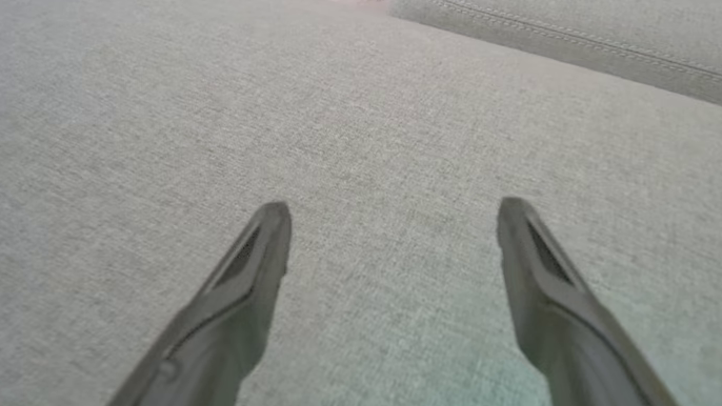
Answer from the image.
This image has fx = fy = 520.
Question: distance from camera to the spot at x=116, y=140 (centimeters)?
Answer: 19 cm.

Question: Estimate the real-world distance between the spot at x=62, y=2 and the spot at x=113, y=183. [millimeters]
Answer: 174 mm.

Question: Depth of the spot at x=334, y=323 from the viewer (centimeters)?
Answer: 14 cm.

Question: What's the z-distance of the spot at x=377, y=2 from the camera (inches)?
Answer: 50 in.

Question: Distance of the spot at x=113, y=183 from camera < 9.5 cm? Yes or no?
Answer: No.

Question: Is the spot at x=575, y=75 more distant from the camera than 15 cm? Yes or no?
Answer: Yes.

